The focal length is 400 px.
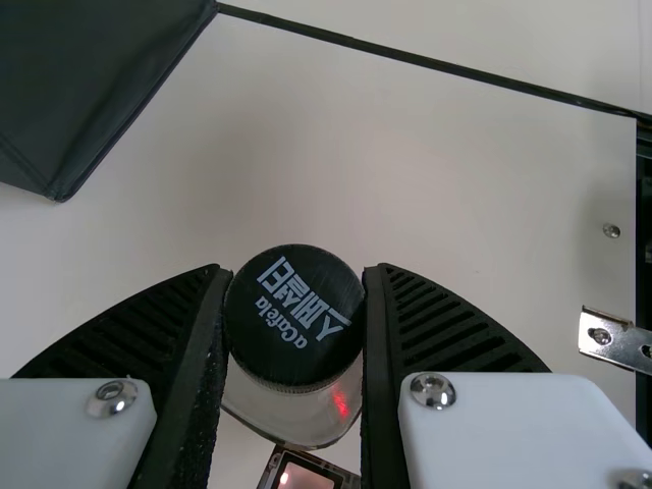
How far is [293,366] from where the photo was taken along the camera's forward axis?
0.102 meters

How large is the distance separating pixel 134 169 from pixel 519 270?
33.1 cm

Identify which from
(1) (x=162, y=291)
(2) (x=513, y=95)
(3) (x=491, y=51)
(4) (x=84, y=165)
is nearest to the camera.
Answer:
(1) (x=162, y=291)

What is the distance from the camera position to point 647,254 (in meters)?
0.327

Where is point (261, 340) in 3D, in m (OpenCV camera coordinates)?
(-0.017, 0.027, 0.103)

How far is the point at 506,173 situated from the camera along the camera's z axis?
35.7cm

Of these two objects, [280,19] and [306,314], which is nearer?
[306,314]

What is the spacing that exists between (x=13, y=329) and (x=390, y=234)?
0.284m

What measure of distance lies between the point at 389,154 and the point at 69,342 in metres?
0.314

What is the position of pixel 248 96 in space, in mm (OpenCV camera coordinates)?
(-76, -139, 386)

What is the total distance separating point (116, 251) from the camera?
0.307m

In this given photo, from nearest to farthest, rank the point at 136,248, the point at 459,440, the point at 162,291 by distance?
the point at 459,440 → the point at 162,291 → the point at 136,248

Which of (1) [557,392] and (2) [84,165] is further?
(2) [84,165]

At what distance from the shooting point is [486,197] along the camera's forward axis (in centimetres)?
34.5

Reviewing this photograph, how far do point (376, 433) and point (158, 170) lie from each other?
12.83 inches

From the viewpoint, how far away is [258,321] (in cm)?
10.5

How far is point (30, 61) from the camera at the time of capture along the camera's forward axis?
26.6 centimetres

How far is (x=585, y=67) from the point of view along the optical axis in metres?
0.428

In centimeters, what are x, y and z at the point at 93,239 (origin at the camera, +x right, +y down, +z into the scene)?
(-18.3, 0.1, 31.0)

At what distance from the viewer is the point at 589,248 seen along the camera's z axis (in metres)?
0.327

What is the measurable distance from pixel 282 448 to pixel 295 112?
284mm

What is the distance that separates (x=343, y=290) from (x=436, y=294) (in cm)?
2.5

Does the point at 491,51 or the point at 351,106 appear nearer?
the point at 351,106
